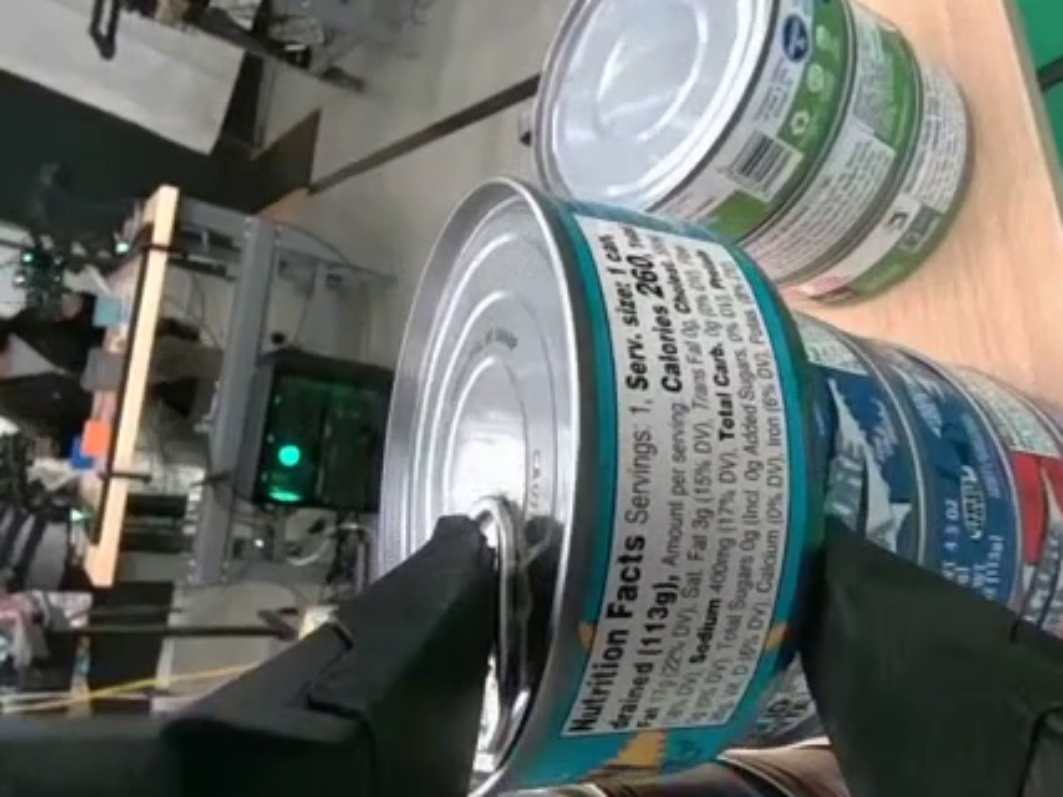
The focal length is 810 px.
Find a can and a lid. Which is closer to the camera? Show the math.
Can: pixel (603, 397), depth ≈ 8.5 cm
Lid: pixel (653, 53), depth ≈ 20.5 cm
Comparison: 8.5 < 20.5
Answer: can
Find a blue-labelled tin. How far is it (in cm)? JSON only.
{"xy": [969, 499], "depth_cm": 14.2}
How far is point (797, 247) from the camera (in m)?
0.218
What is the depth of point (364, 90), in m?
3.864
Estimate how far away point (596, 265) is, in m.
0.092
